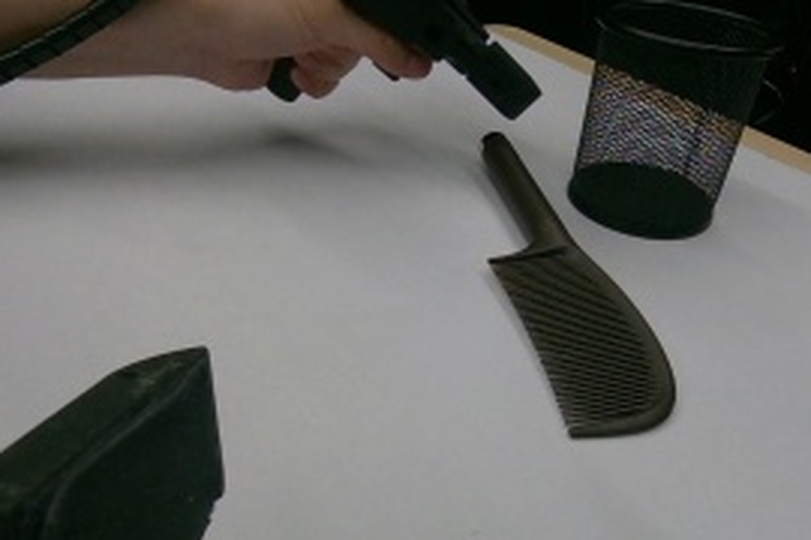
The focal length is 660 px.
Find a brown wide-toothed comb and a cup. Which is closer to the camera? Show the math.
Brown wide-toothed comb: pixel (596, 343), depth ~ 25.9 cm
Cup: pixel (683, 52), depth ~ 28.5 cm
Comparison: 25.9 < 28.5
Answer: brown wide-toothed comb
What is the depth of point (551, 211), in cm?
32.4
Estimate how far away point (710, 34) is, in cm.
33.9
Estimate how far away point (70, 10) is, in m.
0.301
